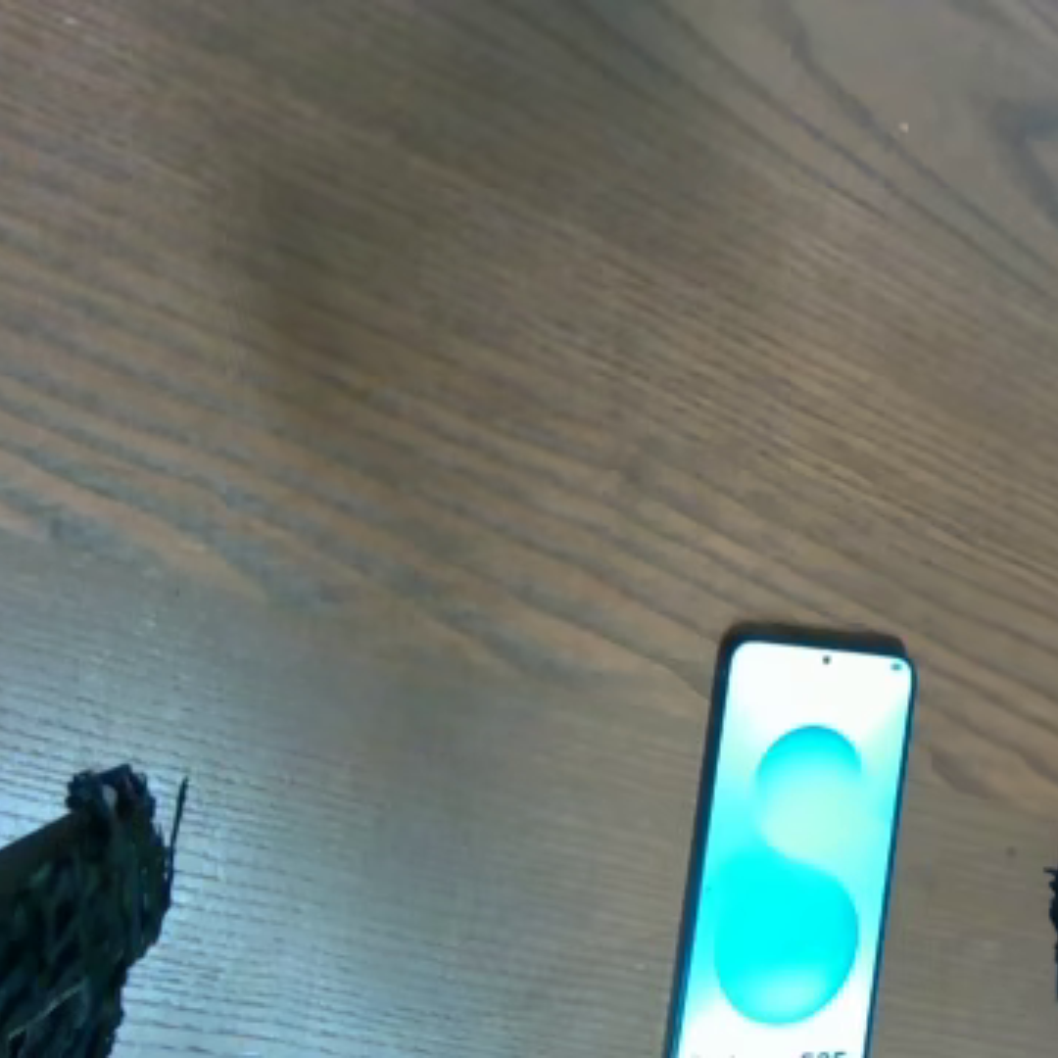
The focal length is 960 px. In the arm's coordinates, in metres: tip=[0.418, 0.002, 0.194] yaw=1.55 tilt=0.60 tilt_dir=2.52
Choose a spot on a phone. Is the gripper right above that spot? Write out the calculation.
Phone: pixel (815, 689)
Spot straight below the gripper: (359, 663)
Error right in the image: about 0.149 m
Error up in the image: about -0.012 m
Image right, in the arm's axes = (cos(yaw), sin(yaw)) = (cos(1.55), sin(1.55)) = (0.021, 1.000)
Image up, in the arm's axes = (-sin(yaw), cos(yaw)) = (-1.000, 0.021)
Move = error right * image right + error up * image up = 0.149 * (0.021, 1.000) + (-0.012) * (-1.000, 0.021) = (0.015, 0.149) m
Goal = tip + move = (0.418, 0.002) + (0.015, 0.149) = (0.433, 0.151) m
Distance to move = sqrt(0.015^2 + 0.149^2) = 0.150 m
Lined up (within 0.02 m)? 0.150 >= 0.02, so no
